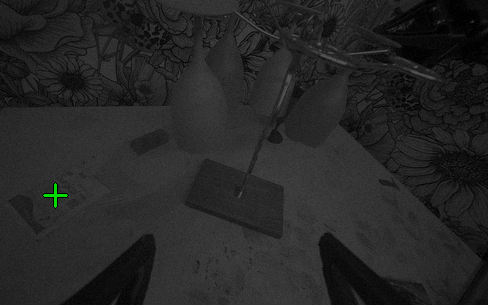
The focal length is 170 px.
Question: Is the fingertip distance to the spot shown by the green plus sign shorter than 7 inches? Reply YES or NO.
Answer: NO

